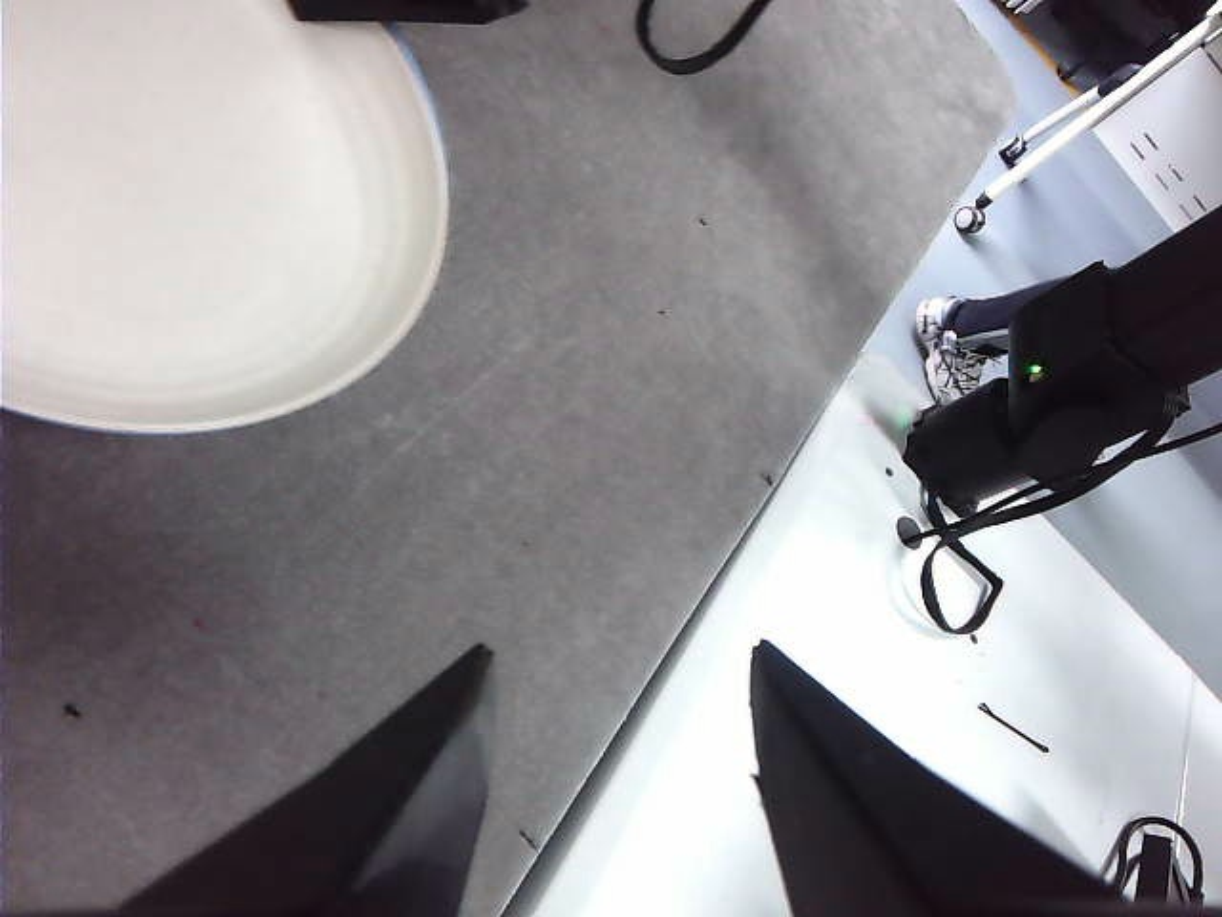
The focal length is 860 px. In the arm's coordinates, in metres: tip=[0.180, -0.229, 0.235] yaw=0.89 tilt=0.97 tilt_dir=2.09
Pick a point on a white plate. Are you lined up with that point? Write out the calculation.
White plate: at (193, 213)
Going straight down, the gripper lands at: (325, 834)
Error right in the image ≈ -0.086 m
Error up in the image ≈ 0.183 m
Image right, in the arm's axes = (cos(yaw), sin(yaw)) = (cos(0.89), sin(0.89)) = (0.629, 0.777)
Image up, in the arm's axes = (-sin(yaw), cos(yaw)) = (-0.777, 0.629)
Move = error right × image right + error up × image up = -0.086 × (0.629, 0.777) + 0.183 × (-0.777, 0.629) = (-0.196, 0.048) m
Goal = tip + move = (0.180, -0.229) + (-0.196, 0.048) = (-0.016, -0.181) m
Distance to move = √((-0.196)² + 0.048²) = 0.202 m
Lined up (within 0.02 m)? 0.202 ≥ 0.02, so no
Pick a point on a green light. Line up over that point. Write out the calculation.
Green light: at (1035, 373)
Going straight down, the gripper lands at: (325, 834)
Error right in the image ≈ 0.324 m
Error up in the image ≈ 0.240 m
Image right, in the arm's axes = (cos(yaw), sin(yaw)) = (cos(0.89), sin(0.89)) = (0.629, 0.777)
Image up, in the arm's axes = (-sin(yaw), cos(yaw)) = (-0.777, 0.629)
Move = error right × image right + error up × image up = 0.324 × (0.629, 0.777) + 0.240 × (-0.777, 0.629) = (0.017, 0.403) m
Goal = tip + move = (0.180, -0.229) + (0.017, 0.403) = (0.197, 0.174) m
Distance to move = √(0.017² + 0.403²) = 0.403 m
Lined up already (within 0.02 m)? 0.403 ≥ 0.02, so no
